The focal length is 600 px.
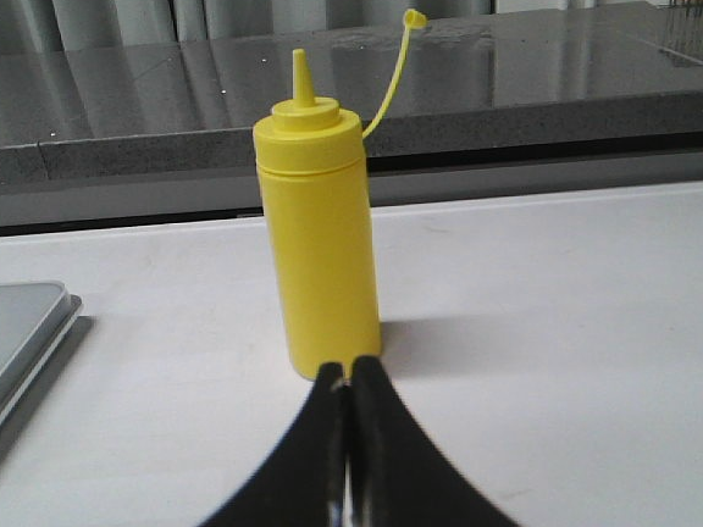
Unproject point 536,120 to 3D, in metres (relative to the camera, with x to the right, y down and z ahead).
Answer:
(0.180, -0.140, 0.584)

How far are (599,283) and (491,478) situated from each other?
217 millimetres

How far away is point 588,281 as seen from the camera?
480 mm

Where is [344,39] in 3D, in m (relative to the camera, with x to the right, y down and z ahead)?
(-0.011, -0.377, 1.002)

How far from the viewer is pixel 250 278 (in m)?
0.527

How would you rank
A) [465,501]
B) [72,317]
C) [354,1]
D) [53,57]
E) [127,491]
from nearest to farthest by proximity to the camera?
1. [465,501]
2. [127,491]
3. [72,317]
4. [53,57]
5. [354,1]

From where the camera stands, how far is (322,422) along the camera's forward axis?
0.290 ft

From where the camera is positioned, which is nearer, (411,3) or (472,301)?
(472,301)

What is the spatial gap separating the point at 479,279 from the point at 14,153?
467mm

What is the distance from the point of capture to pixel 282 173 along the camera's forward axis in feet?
1.078

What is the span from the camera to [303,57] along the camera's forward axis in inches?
12.94

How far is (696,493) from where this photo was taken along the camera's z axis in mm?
305

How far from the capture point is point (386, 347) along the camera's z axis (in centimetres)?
42.7

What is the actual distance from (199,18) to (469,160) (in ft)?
2.355

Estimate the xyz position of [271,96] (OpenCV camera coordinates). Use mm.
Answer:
(-94, -196, 701)

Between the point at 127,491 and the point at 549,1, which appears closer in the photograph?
the point at 127,491

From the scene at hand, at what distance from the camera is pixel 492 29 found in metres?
0.968

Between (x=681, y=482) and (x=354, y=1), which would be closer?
(x=681, y=482)

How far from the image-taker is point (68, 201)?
640mm

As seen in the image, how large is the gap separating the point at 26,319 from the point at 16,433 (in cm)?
8.5

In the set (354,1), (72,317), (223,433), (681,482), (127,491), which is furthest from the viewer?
(354,1)

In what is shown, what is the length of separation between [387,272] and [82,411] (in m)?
0.255

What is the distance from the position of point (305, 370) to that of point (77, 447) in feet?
0.469
